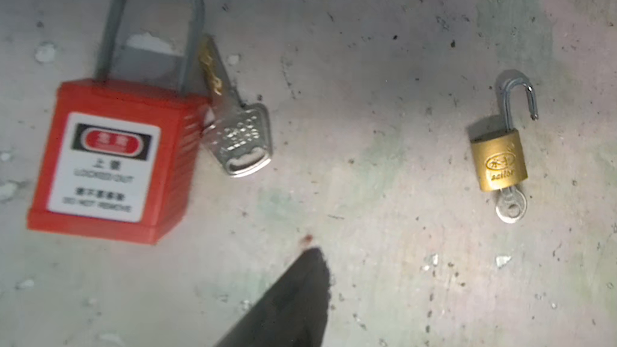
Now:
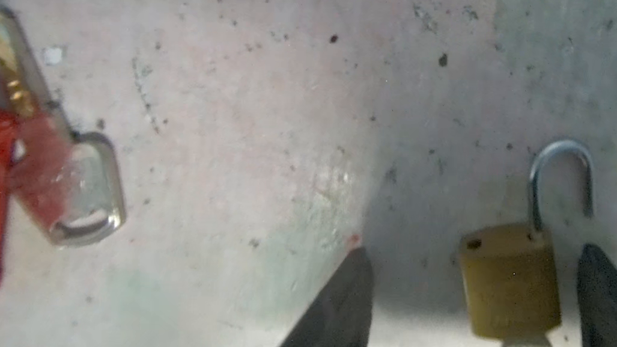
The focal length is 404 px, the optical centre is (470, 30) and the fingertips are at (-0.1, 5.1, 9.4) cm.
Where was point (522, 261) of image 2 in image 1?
[503, 139]
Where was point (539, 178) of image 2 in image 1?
[508, 99]
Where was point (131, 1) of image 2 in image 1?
[282, 25]
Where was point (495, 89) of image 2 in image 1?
[481, 57]
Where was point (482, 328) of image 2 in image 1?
[485, 184]
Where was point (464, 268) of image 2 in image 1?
[471, 157]
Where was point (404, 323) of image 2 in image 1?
[440, 201]
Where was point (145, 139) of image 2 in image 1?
[286, 104]
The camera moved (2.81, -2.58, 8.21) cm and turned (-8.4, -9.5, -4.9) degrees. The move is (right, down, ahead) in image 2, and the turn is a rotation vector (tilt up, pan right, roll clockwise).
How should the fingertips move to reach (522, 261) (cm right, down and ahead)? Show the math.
In image 1: (503, 139)
Lens distortion: small
With the camera's turn undone = (503, 139) rotated by (8.4, 9.5, 4.9) degrees = (563, 85)
Parallax in y = 85 - 261 = -176 px
Pixels from centre = 85 - 30 = 55 px
Depth = (focal length × move down - pixels from centre × move ahead) / parallax = (404 × (-2.58) - 55 × 8.21) / (-176) = (-1042.32 - 451.55) / (-176) = -1493.87 / (-176) = 8.5 cm
Right of the camera ≈ 1.1 cm
Down from the camera ≈ 4.5 cm
From the fingertips = (right, down, depth) - fingertips = (1.1, 4.5, 8.5) - (-0.1, 5.1, 9.4) = (1.2, -0.6, -0.9) cm
Between the fingers? yes
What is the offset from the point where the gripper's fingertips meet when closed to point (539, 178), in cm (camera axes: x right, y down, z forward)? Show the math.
In image 1: (508, 99)
Lens distortion: small
With the camera's turn undone = (508, 99) rotated by (8.4, 9.5, 4.9) degrees = (573, 46)
Parallax in y = 46 - 178 = -132 px
Pixels from centre = 46 - 30 = 16 px
Depth = (focal length × move down - pixels from centre × move ahead) / parallax = (404 × (-2.58) - 16 × 8.21) / (-132) = (-1042.32 - 131.36) / (-132) = -1173.68 / (-132) = 8.9 cm
Right of the camera ≈ 1.5 cm
Down from the camera ≈ 3.0 cm
From the fingertips = (right, down, depth) - fingertips = (1.5, 3.0, 8.9) - (-0.1, 5.1, 9.4) = (1.6, -2.1, -0.5) cm
Between the fingers? no
